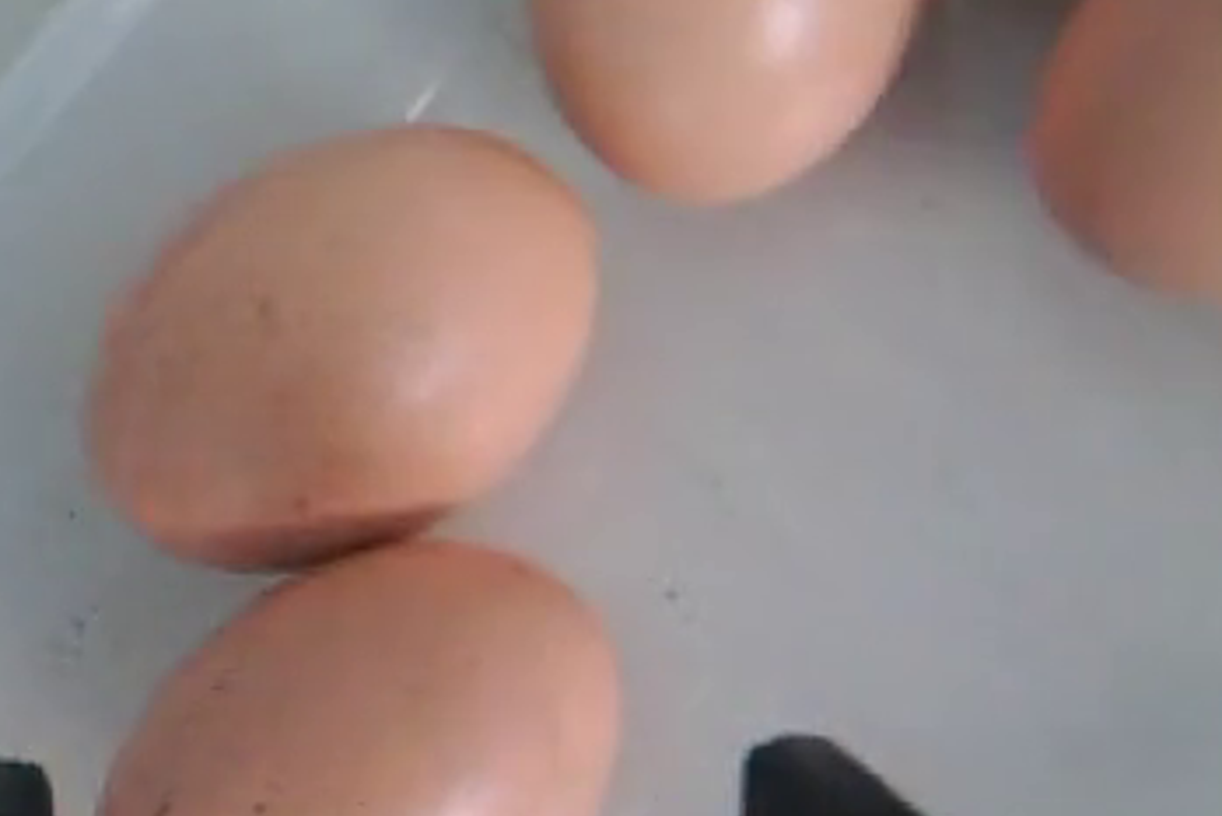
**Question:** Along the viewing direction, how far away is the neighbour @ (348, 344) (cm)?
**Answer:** 16.4 cm

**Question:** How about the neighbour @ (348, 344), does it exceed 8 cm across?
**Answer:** no

